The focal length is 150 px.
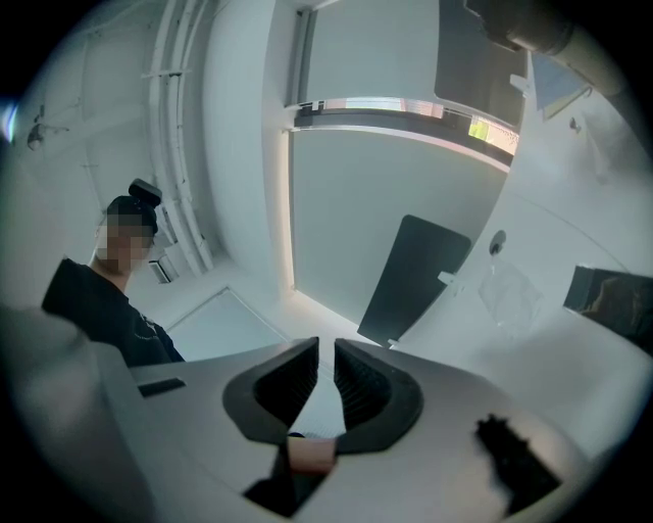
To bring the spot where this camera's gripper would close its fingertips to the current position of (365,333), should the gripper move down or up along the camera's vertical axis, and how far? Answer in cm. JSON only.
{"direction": "down", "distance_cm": 40.8}

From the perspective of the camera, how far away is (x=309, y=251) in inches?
43.48

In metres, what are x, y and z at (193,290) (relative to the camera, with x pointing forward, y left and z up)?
(1.394, 1.522, -0.338)

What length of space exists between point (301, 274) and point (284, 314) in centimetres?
40.3

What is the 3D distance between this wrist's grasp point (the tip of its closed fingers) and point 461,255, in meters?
0.544

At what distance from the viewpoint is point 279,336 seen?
3.829ft

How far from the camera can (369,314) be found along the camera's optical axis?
791 mm

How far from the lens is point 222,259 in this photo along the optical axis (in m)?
1.801

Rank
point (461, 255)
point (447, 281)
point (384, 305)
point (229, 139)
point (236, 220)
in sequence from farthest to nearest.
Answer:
point (236, 220) → point (229, 139) → point (384, 305) → point (447, 281) → point (461, 255)

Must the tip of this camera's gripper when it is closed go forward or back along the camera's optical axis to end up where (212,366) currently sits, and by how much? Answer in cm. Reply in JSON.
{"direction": "back", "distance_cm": 5.2}

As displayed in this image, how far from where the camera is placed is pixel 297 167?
0.807 meters

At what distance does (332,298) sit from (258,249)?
0.731m

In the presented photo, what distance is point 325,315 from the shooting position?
132.4 centimetres

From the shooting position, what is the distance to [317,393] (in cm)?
85.0

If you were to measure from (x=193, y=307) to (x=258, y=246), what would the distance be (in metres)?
1.006

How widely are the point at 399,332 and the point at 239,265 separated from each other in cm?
177.6

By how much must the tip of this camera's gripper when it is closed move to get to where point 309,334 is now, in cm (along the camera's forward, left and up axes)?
(108.0, 14.5, -55.3)

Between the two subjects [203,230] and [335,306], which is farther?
[203,230]

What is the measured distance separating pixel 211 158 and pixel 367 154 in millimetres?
1381

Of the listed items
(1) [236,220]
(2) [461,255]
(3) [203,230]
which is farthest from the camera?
(3) [203,230]

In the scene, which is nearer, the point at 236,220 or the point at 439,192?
the point at 439,192

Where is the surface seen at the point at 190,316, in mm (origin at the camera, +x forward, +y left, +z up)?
(1170, 1364, -549)

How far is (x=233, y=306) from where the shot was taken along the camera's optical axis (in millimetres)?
1337

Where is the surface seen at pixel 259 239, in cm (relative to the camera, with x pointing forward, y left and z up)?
(111.9, 52.7, 16.3)

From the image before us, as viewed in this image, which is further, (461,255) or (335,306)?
(335,306)

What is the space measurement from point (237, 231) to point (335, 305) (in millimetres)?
1124

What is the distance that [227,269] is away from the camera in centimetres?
168.6
